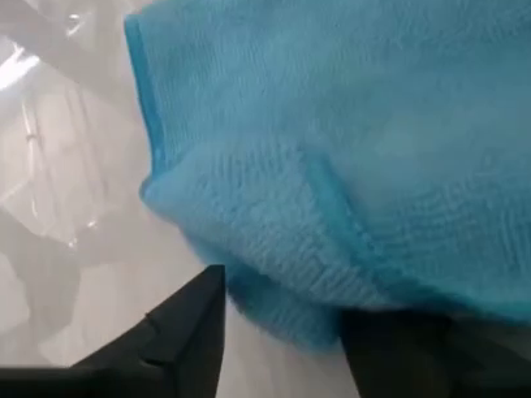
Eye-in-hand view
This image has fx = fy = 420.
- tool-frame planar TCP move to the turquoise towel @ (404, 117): Right 3.0 centimeters; up 4.0 centimeters
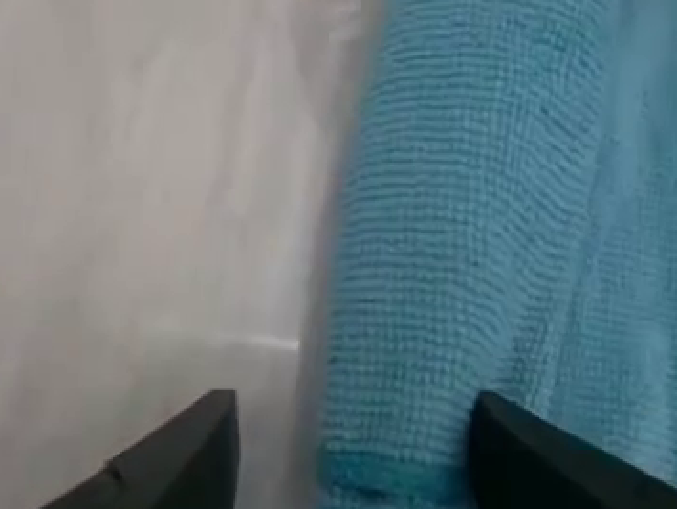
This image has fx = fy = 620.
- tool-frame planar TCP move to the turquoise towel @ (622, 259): Right 5.6 centimeters; up 2.1 centimeters
